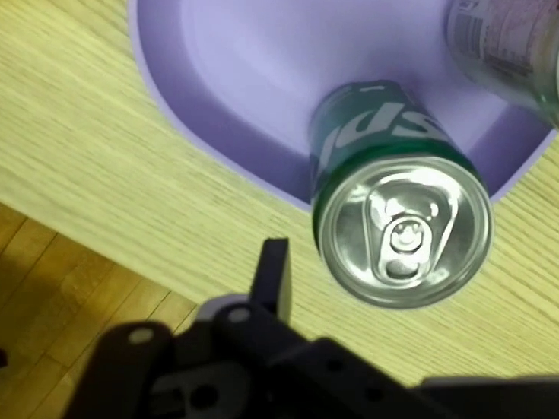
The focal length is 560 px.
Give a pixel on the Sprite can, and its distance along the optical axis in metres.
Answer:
(400, 192), 0.158 metres

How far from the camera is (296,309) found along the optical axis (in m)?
0.296

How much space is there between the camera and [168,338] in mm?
112

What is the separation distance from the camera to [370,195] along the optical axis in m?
0.159

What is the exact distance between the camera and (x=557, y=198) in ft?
0.887

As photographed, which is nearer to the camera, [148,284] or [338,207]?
[338,207]

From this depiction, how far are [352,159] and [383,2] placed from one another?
10.7 cm

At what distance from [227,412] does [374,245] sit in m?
0.066

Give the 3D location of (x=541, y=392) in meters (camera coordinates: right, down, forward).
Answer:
(0.045, 0.031, 0.092)

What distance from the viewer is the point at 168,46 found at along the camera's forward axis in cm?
23.6

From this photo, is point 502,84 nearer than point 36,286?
Yes

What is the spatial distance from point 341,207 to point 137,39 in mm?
114

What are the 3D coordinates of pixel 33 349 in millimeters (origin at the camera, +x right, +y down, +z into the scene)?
(-493, 282, 1185)

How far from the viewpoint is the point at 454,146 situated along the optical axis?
16.8cm

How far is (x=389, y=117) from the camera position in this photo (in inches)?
7.24

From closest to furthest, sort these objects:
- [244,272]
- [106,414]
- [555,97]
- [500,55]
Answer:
[106,414] < [555,97] < [500,55] < [244,272]

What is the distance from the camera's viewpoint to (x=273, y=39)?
24.5 cm
